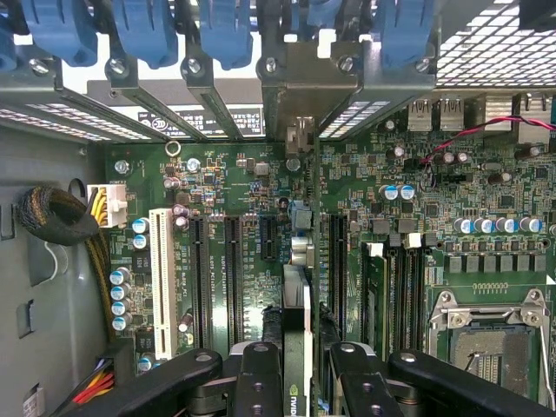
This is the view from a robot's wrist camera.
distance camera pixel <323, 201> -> ~203 mm.
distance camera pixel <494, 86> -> ~163 mm.
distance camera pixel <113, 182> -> ~199 mm.
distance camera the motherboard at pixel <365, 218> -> ~204 mm.
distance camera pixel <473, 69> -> ~138 mm.
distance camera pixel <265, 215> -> ~202 mm.
